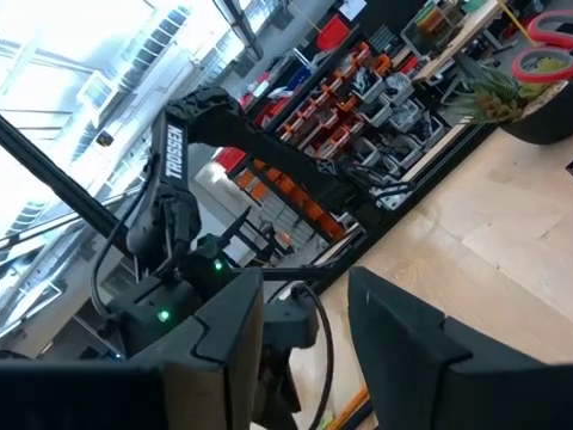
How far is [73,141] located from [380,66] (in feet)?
11.007

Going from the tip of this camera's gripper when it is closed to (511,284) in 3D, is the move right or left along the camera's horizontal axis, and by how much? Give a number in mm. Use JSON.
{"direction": "right", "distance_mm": 206}

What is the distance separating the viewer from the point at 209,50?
455.7cm

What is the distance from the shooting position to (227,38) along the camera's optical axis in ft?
14.977

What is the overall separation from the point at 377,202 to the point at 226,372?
683 mm

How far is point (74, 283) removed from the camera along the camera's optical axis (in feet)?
14.064

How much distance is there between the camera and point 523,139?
0.501 metres

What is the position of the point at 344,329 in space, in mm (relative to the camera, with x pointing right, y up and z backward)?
(83, -166, -565)

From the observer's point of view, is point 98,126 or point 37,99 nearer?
point 37,99

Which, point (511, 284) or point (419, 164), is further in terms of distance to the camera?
point (419, 164)

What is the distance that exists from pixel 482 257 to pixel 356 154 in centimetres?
190.6

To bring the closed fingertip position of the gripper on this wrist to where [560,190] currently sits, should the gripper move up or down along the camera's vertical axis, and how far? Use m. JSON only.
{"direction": "up", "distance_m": 0.045}

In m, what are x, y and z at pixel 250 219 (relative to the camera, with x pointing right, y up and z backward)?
(-0.395, -0.045, -4.109)

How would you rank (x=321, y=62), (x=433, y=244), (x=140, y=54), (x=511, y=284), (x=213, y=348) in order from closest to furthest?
(x=213, y=348), (x=511, y=284), (x=433, y=244), (x=321, y=62), (x=140, y=54)

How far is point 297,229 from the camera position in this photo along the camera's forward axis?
2.977 meters

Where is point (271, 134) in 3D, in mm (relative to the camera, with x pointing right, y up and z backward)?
(-26, 132, -635)

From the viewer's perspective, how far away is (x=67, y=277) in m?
4.278

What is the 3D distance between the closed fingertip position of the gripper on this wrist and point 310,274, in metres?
0.624

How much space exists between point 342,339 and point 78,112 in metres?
4.334

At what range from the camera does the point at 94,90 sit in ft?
12.917

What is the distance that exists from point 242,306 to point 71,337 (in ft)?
16.375

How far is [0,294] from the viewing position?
13.358 ft

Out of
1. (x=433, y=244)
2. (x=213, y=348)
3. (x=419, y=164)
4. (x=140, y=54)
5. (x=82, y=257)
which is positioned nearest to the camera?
(x=213, y=348)

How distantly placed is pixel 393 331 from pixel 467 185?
58.5cm

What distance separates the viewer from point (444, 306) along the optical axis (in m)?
0.424

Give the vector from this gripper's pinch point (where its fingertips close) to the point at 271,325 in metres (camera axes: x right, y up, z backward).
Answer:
(-0.019, -0.090, -0.270)

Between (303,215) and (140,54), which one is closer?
(303,215)
